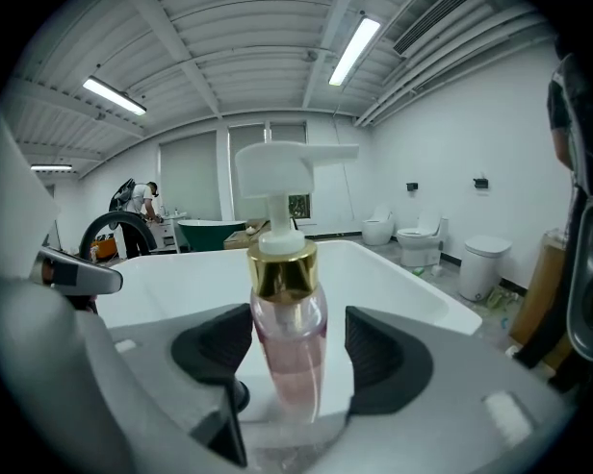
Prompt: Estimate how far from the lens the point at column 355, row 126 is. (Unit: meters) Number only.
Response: 2.67

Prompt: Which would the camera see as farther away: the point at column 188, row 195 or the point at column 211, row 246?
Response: point at column 188, row 195

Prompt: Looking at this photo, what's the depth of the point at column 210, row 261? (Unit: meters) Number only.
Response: 0.75

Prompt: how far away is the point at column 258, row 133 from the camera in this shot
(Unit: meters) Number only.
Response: 2.66

